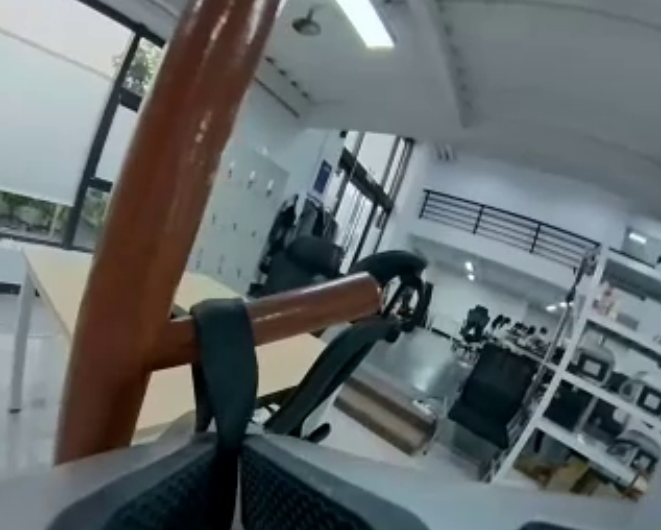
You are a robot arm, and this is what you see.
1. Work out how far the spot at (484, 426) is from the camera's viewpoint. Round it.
The spot at (484, 426) appears at a camera distance of 2.1 m.
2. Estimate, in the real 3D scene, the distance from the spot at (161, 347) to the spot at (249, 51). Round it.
The 3D distance between the spot at (161, 347) and the spot at (249, 51) comes to 0.1 m.
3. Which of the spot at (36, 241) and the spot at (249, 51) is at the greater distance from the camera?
When the spot at (36, 241) and the spot at (249, 51) are compared by camera distance, the farther is the spot at (36, 241).
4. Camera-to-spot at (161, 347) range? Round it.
Seen from the camera, the spot at (161, 347) lies at a depth of 0.1 m.
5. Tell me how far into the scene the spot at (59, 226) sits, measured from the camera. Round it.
The distance from the camera to the spot at (59, 226) is 2.0 m.
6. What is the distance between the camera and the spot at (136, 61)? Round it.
The distance from the camera to the spot at (136, 61) is 2.2 m.
